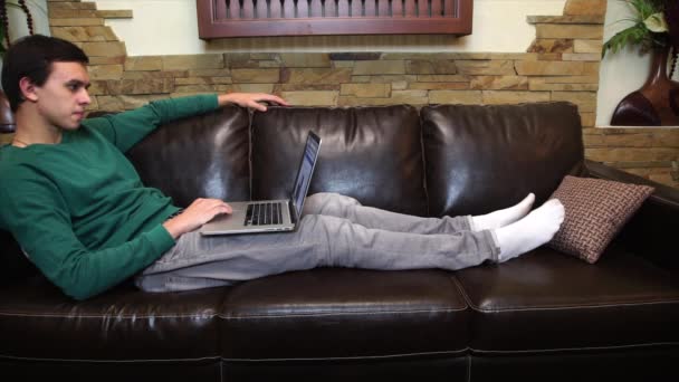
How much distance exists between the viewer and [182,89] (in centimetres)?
228

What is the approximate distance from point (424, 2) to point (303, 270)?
1358 mm

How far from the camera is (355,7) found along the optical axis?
2.11 metres

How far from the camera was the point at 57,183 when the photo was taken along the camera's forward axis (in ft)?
4.10

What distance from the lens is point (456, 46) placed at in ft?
7.54

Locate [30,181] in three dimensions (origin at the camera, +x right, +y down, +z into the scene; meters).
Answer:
(-0.75, -0.02, 1.17)

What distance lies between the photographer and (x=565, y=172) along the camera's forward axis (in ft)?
5.78

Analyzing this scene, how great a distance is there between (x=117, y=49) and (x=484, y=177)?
1.72 m

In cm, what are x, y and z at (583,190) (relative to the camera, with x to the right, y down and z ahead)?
(78, 0, 155)

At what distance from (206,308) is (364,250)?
0.44 meters

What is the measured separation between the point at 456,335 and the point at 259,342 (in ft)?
1.60

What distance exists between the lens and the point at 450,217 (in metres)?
1.64

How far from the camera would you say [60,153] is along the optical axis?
1.30 meters

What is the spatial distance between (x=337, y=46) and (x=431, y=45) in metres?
0.44

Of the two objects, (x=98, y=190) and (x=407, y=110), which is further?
(x=407, y=110)

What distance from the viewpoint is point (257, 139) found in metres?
1.78

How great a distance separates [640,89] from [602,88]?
0.17m

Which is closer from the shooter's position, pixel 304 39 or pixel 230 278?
pixel 230 278

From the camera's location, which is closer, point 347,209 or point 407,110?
point 347,209

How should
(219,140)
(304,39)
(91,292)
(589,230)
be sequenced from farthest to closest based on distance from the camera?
(304,39) > (219,140) > (589,230) > (91,292)

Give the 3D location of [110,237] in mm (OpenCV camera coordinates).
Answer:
(-642, 130, 1354)

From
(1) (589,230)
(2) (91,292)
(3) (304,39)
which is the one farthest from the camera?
(3) (304,39)

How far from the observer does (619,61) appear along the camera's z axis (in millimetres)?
2463
